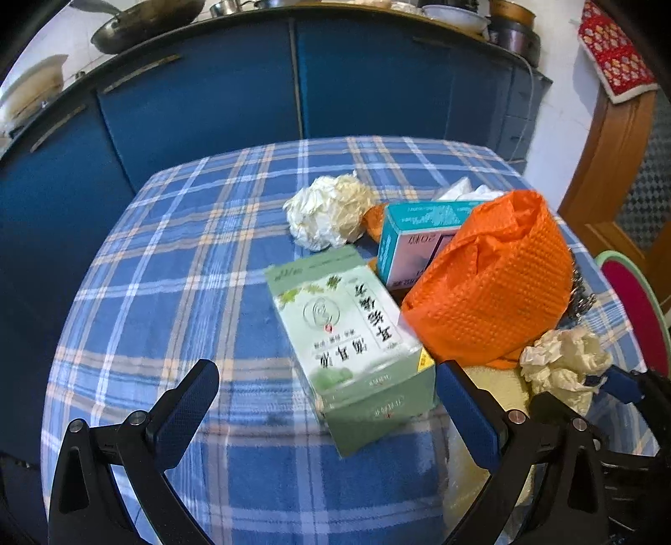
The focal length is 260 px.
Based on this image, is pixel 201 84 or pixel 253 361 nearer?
pixel 253 361

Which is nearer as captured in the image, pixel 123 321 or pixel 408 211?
pixel 408 211

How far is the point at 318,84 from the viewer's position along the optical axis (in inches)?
16.17

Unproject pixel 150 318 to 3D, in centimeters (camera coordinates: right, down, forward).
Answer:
(-13.2, 2.3, 15.6)

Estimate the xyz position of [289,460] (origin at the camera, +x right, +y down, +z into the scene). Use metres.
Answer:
(-0.019, 0.084, 0.104)

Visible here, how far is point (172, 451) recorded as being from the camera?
0.197ft

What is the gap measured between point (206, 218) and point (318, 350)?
18.4 centimetres

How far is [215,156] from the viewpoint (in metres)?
0.32

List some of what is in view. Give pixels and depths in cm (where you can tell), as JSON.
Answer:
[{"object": "blue plaid table", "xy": [176, 293], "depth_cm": 17.0}, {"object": "green carton", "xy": [352, 335], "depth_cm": 11.8}, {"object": "teal box", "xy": [415, 234], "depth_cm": 10.6}, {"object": "crumpled white paper ball", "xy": [327, 209], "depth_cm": 15.0}, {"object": "orange mesh bag", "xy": [490, 285]}]

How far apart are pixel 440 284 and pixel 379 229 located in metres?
0.07

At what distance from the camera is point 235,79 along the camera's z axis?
0.33 meters

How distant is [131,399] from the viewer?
119 millimetres

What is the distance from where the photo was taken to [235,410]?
0.393ft

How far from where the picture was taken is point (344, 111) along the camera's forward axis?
0.48 m

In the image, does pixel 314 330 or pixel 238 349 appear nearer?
pixel 314 330

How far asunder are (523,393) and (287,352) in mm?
133

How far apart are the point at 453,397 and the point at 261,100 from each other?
0.54m

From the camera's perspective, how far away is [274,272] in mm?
141
